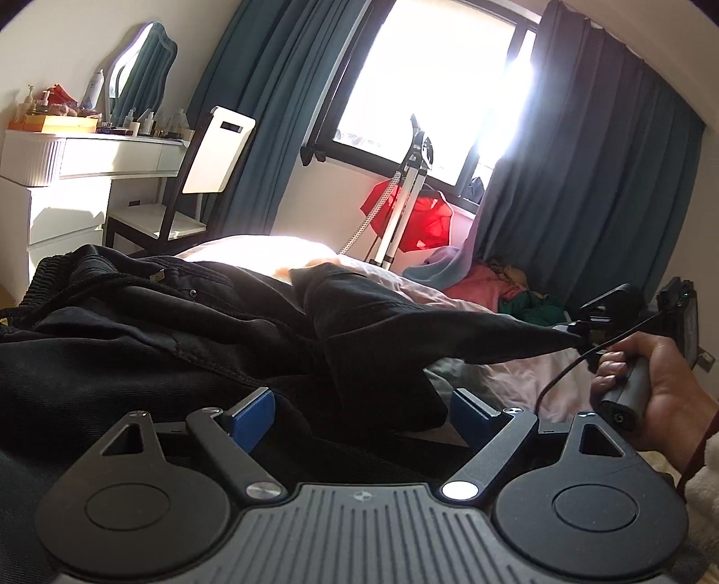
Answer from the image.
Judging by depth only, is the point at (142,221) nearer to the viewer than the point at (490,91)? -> Yep.
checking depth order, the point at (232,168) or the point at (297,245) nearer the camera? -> point at (297,245)
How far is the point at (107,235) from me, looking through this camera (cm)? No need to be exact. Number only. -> 112
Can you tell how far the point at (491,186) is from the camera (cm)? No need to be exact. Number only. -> 140
